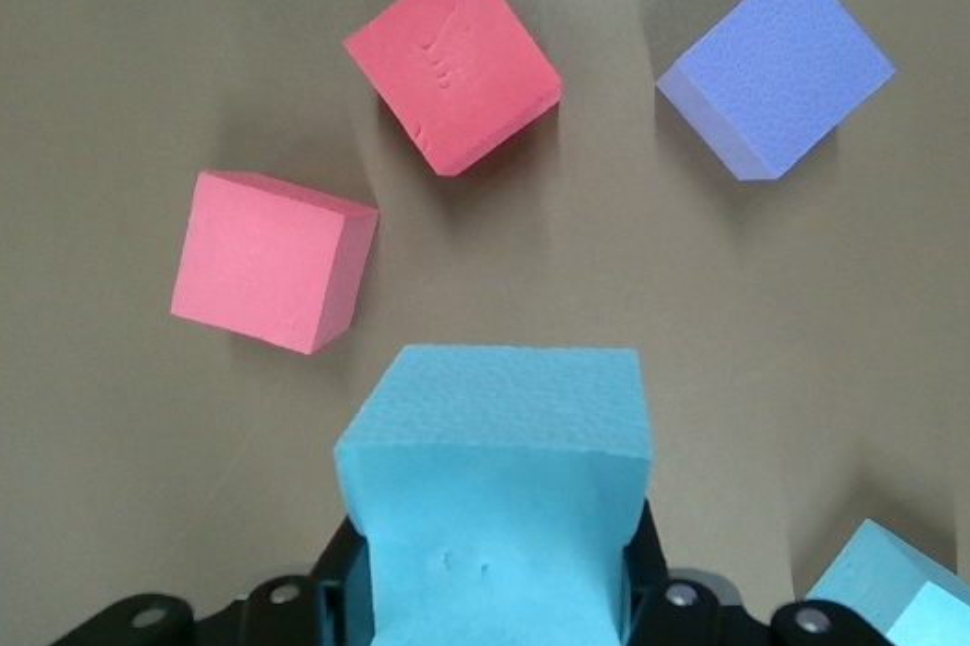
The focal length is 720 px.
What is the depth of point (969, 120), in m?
0.33
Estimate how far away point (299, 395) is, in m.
0.35
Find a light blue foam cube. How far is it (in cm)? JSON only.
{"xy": [911, 598], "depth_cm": 30.5}
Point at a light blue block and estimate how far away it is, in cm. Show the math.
Pixel: (493, 464)
Edges: (362, 532), (629, 538)
Span in pixels = √((629 - 362)² + (538 - 532)²) = 267 px
Real span ≈ 5.2 cm
Distance = focal length × real span / span in pixels = 720 × 5.2 / 267 = 14.0 cm
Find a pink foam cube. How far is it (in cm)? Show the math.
Pixel: (452, 59)
Edges: (393, 110), (517, 21)
Span in pixels = √((517 - 393)² + (110 - 21)²) = 153 px
Real span ≈ 5.8 cm
Distance = focal length × real span / span in pixels = 720 × 5.8 / 153 = 27.3 cm
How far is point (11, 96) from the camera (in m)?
0.33
